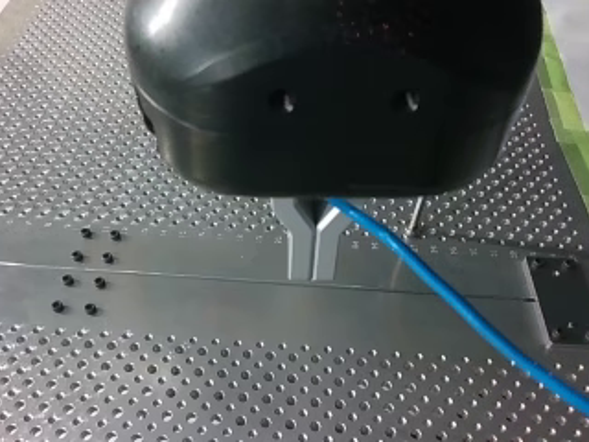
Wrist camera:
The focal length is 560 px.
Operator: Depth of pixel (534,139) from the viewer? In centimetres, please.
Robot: about 70.7 centimetres
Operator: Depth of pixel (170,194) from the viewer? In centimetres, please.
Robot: about 61.3 centimetres
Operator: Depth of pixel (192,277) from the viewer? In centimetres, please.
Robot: about 53.7 centimetres
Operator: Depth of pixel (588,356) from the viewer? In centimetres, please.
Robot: about 50.3 centimetres
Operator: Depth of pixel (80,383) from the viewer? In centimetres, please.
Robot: about 45.9 centimetres
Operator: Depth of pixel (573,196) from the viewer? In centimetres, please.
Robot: about 64.0 centimetres
